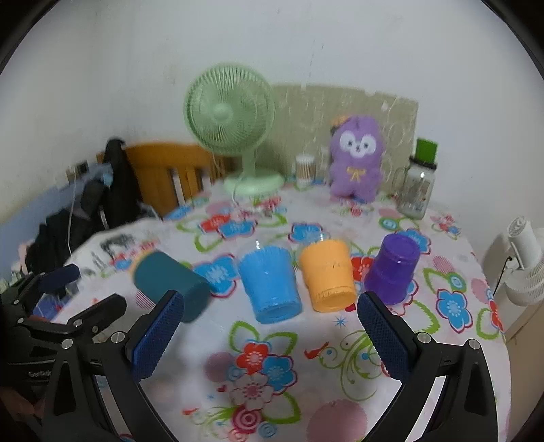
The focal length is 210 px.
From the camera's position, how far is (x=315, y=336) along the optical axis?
21.5 centimetres

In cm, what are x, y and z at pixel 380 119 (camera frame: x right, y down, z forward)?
(29.5, -30.3, 44.5)

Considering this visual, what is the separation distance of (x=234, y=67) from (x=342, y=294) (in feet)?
1.49

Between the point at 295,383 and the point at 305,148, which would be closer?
the point at 295,383

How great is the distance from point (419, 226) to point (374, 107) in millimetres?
329

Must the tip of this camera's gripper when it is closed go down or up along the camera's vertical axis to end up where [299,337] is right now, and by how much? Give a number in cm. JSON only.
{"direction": "down", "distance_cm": 8.2}

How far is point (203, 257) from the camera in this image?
334mm

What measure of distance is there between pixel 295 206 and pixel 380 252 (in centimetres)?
26.3

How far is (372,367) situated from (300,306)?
0.11 metres

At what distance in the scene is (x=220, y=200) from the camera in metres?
0.51

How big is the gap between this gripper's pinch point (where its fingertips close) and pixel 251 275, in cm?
10.4

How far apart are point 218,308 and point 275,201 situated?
0.994ft

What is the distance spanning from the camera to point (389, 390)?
0.14 meters

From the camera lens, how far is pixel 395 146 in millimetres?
467

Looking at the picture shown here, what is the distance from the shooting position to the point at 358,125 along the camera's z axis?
45.2 centimetres

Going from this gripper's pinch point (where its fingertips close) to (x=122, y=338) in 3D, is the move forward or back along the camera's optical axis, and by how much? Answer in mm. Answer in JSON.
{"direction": "back", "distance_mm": 67}

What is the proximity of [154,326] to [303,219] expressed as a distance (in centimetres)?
37.4

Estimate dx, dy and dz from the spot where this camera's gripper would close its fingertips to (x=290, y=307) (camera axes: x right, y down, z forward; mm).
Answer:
(20, 43, 85)

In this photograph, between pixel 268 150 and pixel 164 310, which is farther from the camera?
pixel 268 150

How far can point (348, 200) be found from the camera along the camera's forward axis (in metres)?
0.49

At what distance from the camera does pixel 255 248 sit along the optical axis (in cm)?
35.0

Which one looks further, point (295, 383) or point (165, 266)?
point (165, 266)

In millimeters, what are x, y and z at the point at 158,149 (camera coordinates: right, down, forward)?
(-448, -336, 708)

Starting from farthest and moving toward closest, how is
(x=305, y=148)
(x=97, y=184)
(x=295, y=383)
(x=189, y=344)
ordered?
(x=97, y=184) → (x=305, y=148) → (x=189, y=344) → (x=295, y=383)

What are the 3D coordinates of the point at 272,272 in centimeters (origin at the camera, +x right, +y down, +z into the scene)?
(0.3, 4.3, 22.4)

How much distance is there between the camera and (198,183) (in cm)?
75.1

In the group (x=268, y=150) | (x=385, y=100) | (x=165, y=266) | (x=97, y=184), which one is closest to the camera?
(x=165, y=266)
